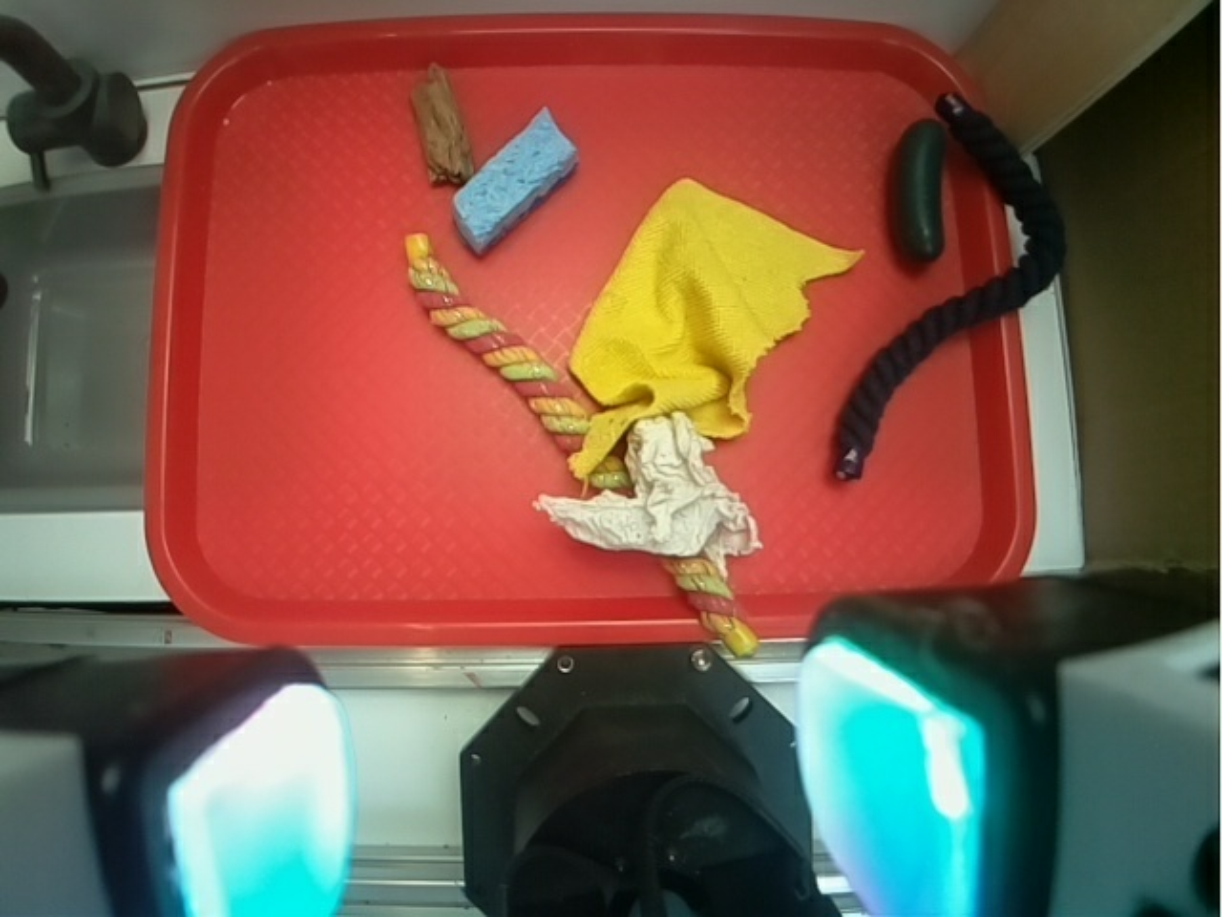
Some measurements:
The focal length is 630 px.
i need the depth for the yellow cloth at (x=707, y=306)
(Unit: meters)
around 0.273 meters

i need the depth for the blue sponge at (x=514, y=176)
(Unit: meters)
around 0.283 meters

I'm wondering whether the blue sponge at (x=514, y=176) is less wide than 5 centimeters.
yes

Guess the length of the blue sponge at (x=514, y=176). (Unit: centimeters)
around 6.7 centimeters

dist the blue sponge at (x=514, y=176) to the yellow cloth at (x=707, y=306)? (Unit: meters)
around 0.106 meters

